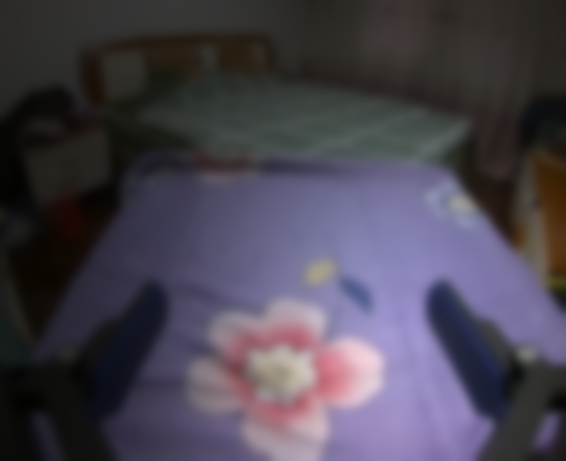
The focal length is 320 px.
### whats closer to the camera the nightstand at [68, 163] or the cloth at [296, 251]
cloth

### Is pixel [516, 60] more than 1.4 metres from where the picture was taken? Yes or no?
Yes.

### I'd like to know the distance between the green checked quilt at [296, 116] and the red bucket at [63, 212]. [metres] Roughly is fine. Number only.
1.4

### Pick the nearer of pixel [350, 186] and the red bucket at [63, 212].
pixel [350, 186]

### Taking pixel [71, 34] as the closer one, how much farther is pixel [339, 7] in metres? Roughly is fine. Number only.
1.3

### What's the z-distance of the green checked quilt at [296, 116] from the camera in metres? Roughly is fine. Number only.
1.7

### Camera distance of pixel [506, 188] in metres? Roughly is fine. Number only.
2.4

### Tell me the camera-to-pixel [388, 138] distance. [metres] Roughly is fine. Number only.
1.4

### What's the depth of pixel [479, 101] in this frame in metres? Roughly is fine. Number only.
2.4

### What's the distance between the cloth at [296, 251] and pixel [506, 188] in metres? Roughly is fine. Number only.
2.9

